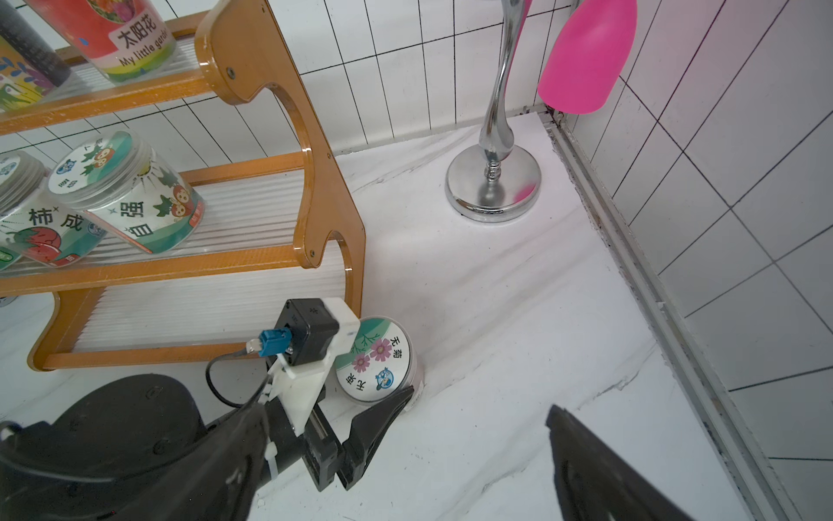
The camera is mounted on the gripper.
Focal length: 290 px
Operator: Does reaching the lid at (371,371) mean moving the hand left or right?
Robot: left
Operator: how do i move the hand so it points straight at the jar at (114,179), left/right and up/down
Use cm. Leave out the unit. Positive means right and down.
Robot: (-25.1, -3.4)
